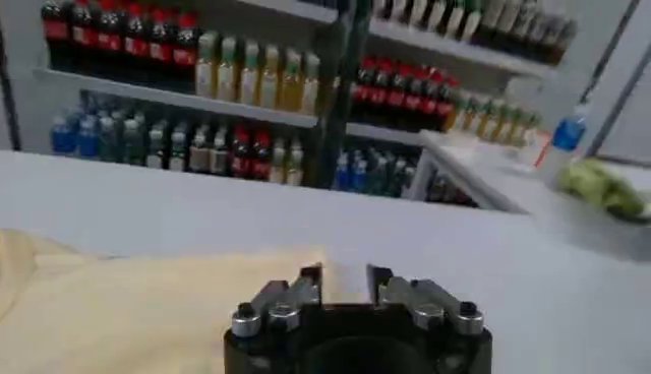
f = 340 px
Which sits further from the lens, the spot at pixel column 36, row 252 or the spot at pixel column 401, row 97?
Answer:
the spot at pixel column 401, row 97
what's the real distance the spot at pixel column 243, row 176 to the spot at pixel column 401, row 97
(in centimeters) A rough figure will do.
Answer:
67 cm
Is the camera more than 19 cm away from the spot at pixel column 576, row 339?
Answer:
yep
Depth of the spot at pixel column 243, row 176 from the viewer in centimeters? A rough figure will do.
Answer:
127 cm
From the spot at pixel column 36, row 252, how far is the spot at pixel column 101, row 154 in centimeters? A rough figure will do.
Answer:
103 cm
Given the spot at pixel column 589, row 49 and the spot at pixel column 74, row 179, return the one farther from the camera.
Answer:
the spot at pixel column 589, row 49
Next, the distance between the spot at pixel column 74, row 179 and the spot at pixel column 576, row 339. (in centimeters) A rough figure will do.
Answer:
59 cm
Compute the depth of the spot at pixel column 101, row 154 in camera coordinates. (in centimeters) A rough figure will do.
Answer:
115 cm
